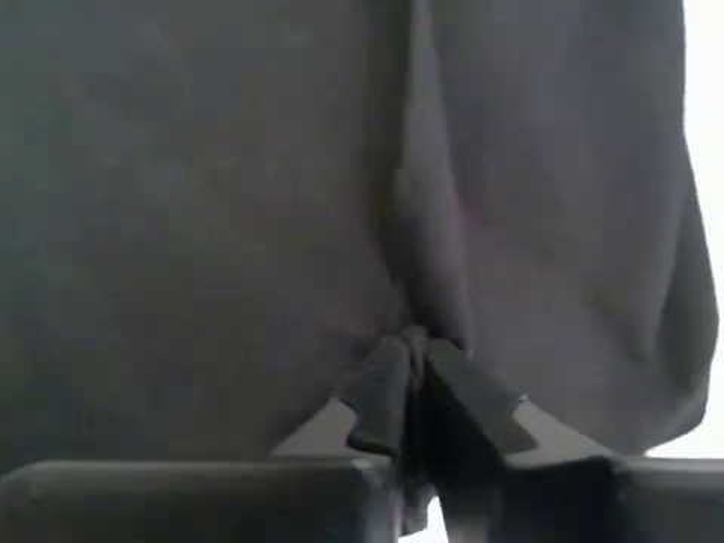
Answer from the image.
> What's the distance to the surface at column 151, row 183 from the camera position?
A: 113 millimeters
B: 67 millimeters
A
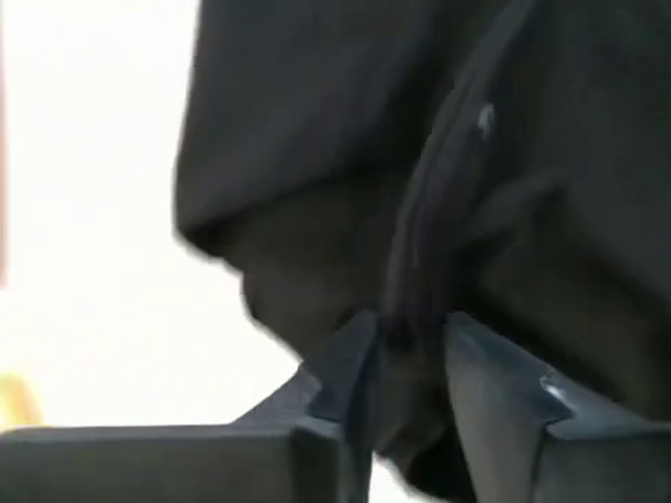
> What's the distance to the surface at column 133, row 281 from the camera position?
A: 733 millimeters
B: 290 millimeters
C: 461 millimeters
D: 182 millimeters
B
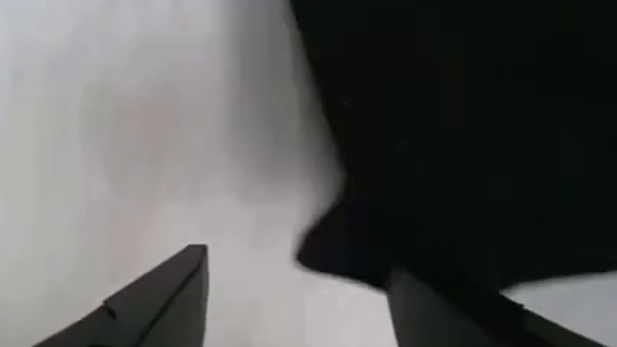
> What's the distance to the surface at column 153, row 74 from the camera position?
A: 147 millimeters
B: 34 millimeters
C: 71 millimeters
A
